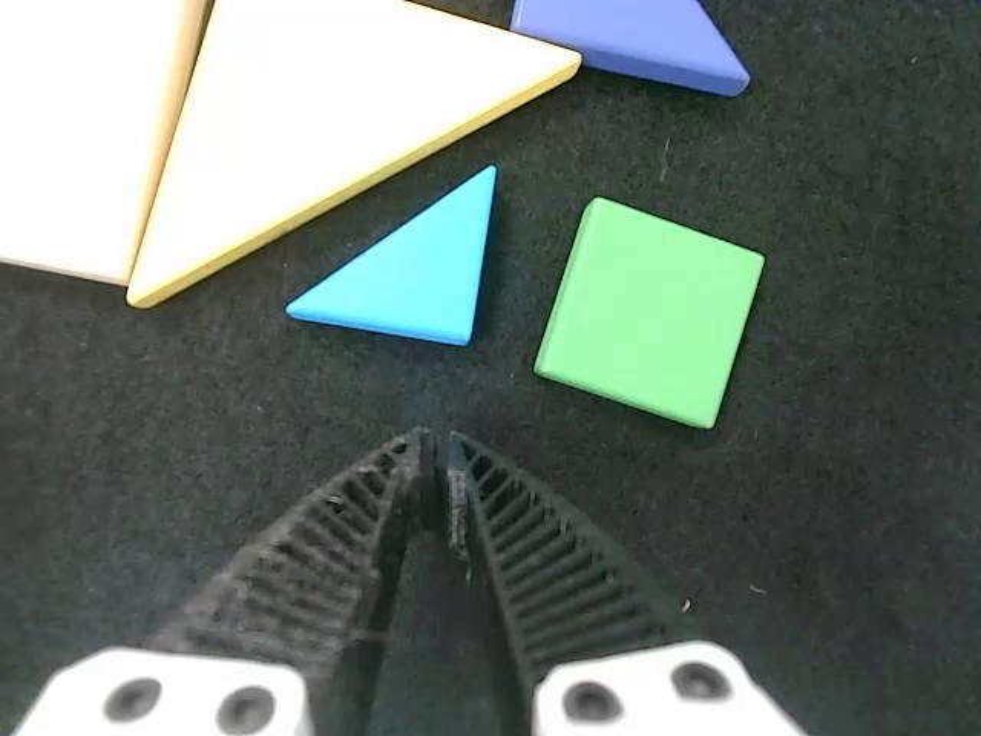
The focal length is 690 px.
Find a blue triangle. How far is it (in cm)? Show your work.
Pixel: (411, 275)
Edge pixels: (388, 234), (462, 343)
Size in the image = √((462 - 388)² + (343 - 234)²) = 132 px
Real size ≈ 2.4 cm
Distance from the camera = focal length · real size / size in the image = 690 · 2.4 / 132 = 12.5 cm
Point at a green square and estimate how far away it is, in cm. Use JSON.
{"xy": [652, 307], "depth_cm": 13.0}
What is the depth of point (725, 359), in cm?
13.1
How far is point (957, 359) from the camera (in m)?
0.143
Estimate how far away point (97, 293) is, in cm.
13.0
